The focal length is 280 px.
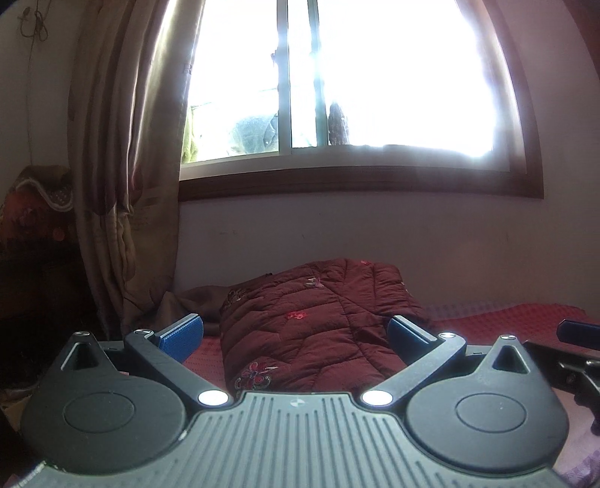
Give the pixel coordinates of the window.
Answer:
(356, 75)

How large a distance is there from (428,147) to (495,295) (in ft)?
1.560

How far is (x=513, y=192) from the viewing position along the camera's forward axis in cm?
62.8

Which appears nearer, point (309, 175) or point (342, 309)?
point (342, 309)

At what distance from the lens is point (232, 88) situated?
82.7 centimetres

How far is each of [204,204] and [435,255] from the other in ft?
2.230

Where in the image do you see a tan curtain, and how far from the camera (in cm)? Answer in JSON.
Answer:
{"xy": [124, 169], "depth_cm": 63.4}

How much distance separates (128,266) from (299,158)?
0.577 m

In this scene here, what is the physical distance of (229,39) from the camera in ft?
2.590

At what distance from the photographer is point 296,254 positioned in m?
0.776

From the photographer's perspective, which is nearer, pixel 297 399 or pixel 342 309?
pixel 297 399

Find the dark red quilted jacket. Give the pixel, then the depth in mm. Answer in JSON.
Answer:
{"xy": [319, 319], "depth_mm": 345}

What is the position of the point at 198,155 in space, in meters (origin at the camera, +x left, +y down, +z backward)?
(0.342, -0.335, -0.890)

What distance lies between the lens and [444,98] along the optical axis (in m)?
0.695

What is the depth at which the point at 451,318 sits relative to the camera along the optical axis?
2.237 ft

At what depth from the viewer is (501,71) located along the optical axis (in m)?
0.585

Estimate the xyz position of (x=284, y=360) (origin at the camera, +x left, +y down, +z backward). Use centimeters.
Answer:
(1.4, 11.9, -29.5)

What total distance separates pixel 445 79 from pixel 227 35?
78.5 cm

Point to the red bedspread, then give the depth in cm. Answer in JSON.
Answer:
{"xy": [503, 319], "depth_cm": 61.6}

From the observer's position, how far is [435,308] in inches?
27.82

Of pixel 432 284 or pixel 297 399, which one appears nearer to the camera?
pixel 297 399
